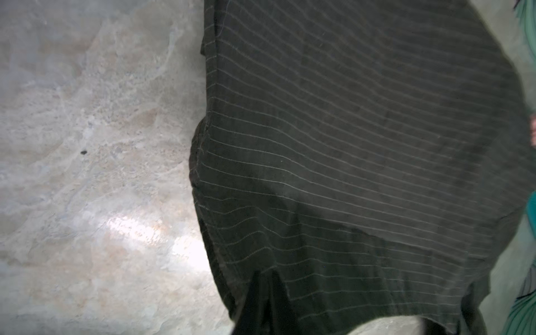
required lateral move for the striped cloth seen at (347, 145) ... right
forward reach from the gripper tips to the striped cloth seen at (347, 145) ... 16 centimeters
vertical end effector jog to the striped cloth seen at (347, 145) in wrist frame ... up by 1 centimeter
